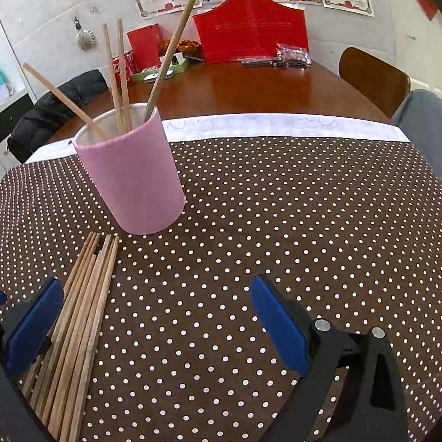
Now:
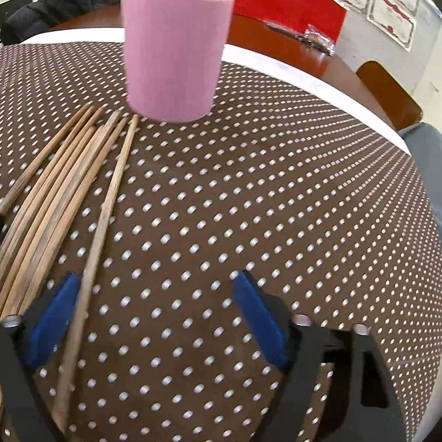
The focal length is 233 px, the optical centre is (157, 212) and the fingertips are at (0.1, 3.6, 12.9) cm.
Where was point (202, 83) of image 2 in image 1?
[164, 199]
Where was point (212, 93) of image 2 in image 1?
[182, 191]
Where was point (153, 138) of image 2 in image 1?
[138, 253]
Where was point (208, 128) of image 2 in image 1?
[182, 229]
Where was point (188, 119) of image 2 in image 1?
[163, 227]
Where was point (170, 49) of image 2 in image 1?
[127, 183]
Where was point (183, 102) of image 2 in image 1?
[153, 218]
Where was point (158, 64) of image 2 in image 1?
[120, 199]
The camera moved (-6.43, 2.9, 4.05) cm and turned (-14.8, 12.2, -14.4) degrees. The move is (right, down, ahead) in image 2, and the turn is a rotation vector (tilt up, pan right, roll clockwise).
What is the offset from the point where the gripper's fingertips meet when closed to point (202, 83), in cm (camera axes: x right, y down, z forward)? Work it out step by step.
Same point in image 1: (164, 199)
Lens distortion: too large to triangulate
Depth by eye ≈ 15.8 cm
Right of the camera ≈ 3.6 cm
Down from the camera ≈ -10.0 cm
Offset = (right, down, depth) - fingertips = (3.6, -10.0, 15.8) - (0.1, 3.6, 12.9) = (3.5, -13.6, 2.9) cm
Between the fingers? no
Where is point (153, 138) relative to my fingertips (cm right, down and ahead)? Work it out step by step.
Same point in image 1: (138, 253)
Lens distortion: small
Without the rotation = (138, 253) rotated by (14.8, -12.2, 14.4) degrees = (85, 181)
Shift in x = 85 - 153 = -68 px
Pixels from centre = 85 - 157 = -72 px
Depth = (focal length * move right - pixels from centre * move ahead) / shift = (233 * (-6.43) - (-72) * 4.05) / (-68) = (-1498.19 - (-291.6)) / (-68) = -1206.59 / (-68) = 17.7 cm
Right of the camera ≈ -0.3 cm
Down from the camera ≈ -5.9 cm
Offset = (right, down, depth) - fingertips = (-0.3, -5.9, 17.7) - (0.1, 3.6, 12.9) = (-0.4, -9.5, 4.8) cm
Between the fingers? no
